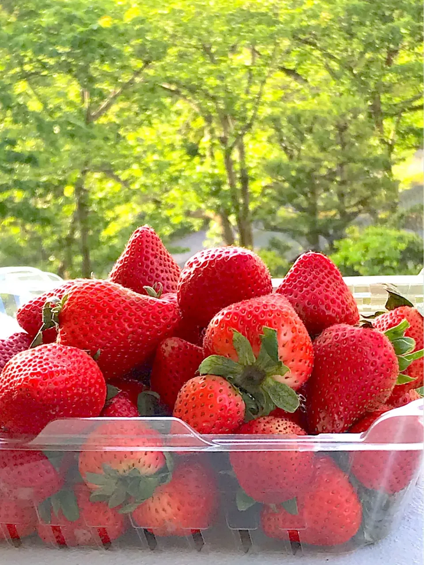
Query: Taking depth into account, what's the distance between the green calyx located at (255,374) and the green leaf located at (220,367)? [inches]
Result: Straight line: 0.5 inches.
Query: What's the depth to the green leaf located at (220,367)? [inches]
Result: 13.7 inches, roughly.
Query: how far away is the strawberry with green calyx located at (115,324) from the camera in this shot
[inches]
Result: The depth is 14.7 inches.
Query: Estimate how far from the lens the green calyx located at (255,374) is. [inches]
Result: The green calyx located at (255,374) sits about 13.8 inches away.
Query: How far is the spot at pixel (99,293) from where the picture was taken? [inches]
Result: It's about 14.9 inches away.
Query: What's the camera's distance to the spot at pixel (351,347)? [inches]
Result: I'd say 14.2 inches.
Query: How far from the strawberry with green calyx located at (115,324) is the spot at pixel (318,379)? [inches]
Result: I'd say 3.2 inches.
